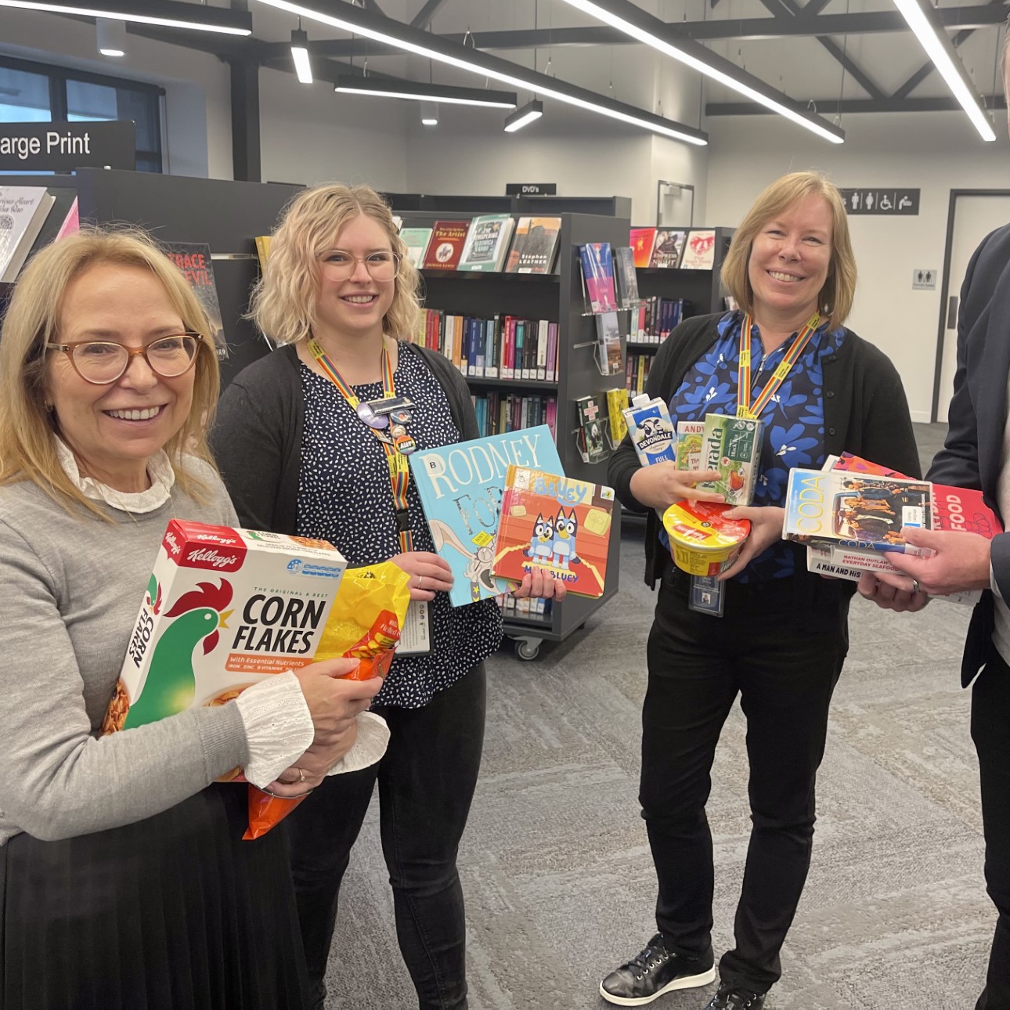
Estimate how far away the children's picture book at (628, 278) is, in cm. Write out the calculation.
Edge pixels: (623, 246), (630, 309)
True span ≈ 32.4 cm
Apparent span = sqrt((630 - 623)^2 + (309 - 246)^2) = 63 px
Focal length ≈ 1000 px
Depth = focal length * true span / apparent span = 1000 * 32.4 / 63 = 514.3 cm
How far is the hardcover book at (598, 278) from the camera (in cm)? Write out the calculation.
Edge pixels: (594, 242), (603, 313)
True span ≈ 33.9 cm
Apparent span = sqrt((603 - 594)^2 + (313 - 242)^2) = 72 px
Depth = focal length * true span / apparent span = 1000 * 33.9 / 72 = 470.8 cm
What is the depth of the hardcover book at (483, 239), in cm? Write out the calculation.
Edge pixels: (495, 214), (479, 271)
True span ≈ 28.1 cm
Apparent span = sqrt((495 - 479)^2 + (271 - 214)^2) = 59 px
Depth = focal length * true span / apparent span = 1000 * 28.1 / 59 = 476.3 cm
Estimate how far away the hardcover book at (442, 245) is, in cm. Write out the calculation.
Edge pixels: (452, 220), (439, 269)
True span ≈ 24.4 cm
Apparent span = sqrt((452 - 439)^2 + (269 - 220)^2) = 51 px
Depth = focal length * true span / apparent span = 1000 * 24.4 / 51 = 478.4 cm
